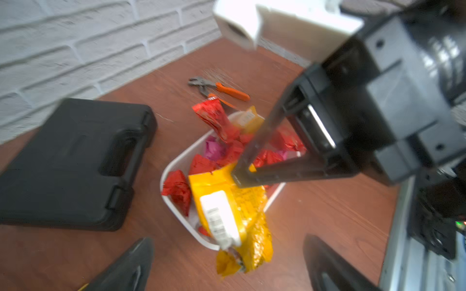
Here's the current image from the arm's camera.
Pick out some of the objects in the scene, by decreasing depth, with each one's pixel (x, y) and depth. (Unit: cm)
- orange-handled pliers: [203, 83]; 49.1 cm
- purple candy wrapper: [214, 151]; 28.8 cm
- red candy wrapper: [199, 164]; 27.2 cm
- black plastic case: [79, 171]; 26.3 cm
- red candy wrapper: [176, 185]; 25.1 cm

